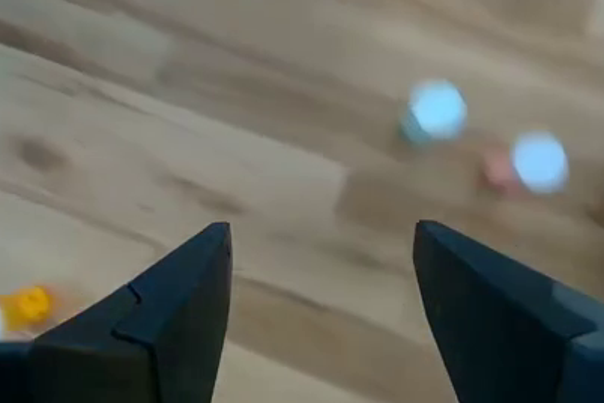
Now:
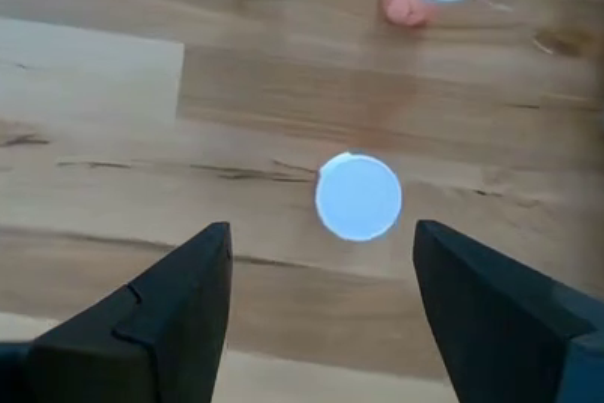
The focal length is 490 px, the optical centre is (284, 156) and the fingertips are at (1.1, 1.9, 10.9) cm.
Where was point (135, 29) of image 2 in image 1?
[319, 151]
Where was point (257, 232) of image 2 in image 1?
[376, 305]
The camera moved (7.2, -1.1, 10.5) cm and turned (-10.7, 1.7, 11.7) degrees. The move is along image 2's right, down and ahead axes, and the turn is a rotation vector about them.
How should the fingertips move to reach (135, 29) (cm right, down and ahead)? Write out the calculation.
Same point in image 1: (319, 151)
Lens distortion: small
Without the rotation = (319, 151) rotated by (10.7, -1.7, -11.7) degrees = (294, 53)
Shift in x = 294 − 135 = 159 px
Pixels from centre = 294 − 284 = 10 px
Depth = (focal length × move right − pixels from centre × move ahead) ÷ shift = (490 × 7.2 − 10 × 10.5) ÷ 159 = (3528 − 105) ÷ 159 = 3423 ÷ 159 = 21.5 cm
Right of the camera = (x − centre x) × depth ÷ focal length = (135 − 284) × 21.5 ÷ 490 = -6.5 cm
Down from the camera = (y − centre y) × depth ÷ focal length = (29 − 156) × 21.5 ÷ 490 = -5.6 cm
From the fingertips = (right, down, depth) − fingertips = (-6.5, -5.6, 21.5) − (1.1, 1.9, 10.9) = (-7.6, -7.5, 10.6) cm
Between the fingers? no
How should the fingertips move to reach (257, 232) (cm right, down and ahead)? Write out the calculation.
Same point in image 1: (376, 305)
Lens distortion: small
Without the rotation = (376, 305) rotated by (10.7, -1.7, -11.7) degrees = (376, 190)
Shift in x = 376 − 257 = 119 px
Pixels from centre = 376 − 284 = 92 px
Depth = (focal length × move right − pixels from centre × move ahead) ÷ shift = (490 × 7.2 − 92 × 10.5) ÷ 119 = (3528 − 966) ÷ 119 = 2562 ÷ 119 = 21.5 cm
Right of the camera = (x − centre x) × depth ÷ focal length = (257 − 284) × 21.5 ÷ 490 = -1.2 cm
Down from the camera = (y − centre y) × depth ÷ focal length = (232 − 156) × 21.5 ÷ 490 = 3.3 cm
From the fingertips = (right, down, depth) − fingertips = (-1.2, 3.3, 21.5) − (1.1, 1.9, 10.9) = (-2.3, 1.4, 10.6) cm
Between the fingers? no
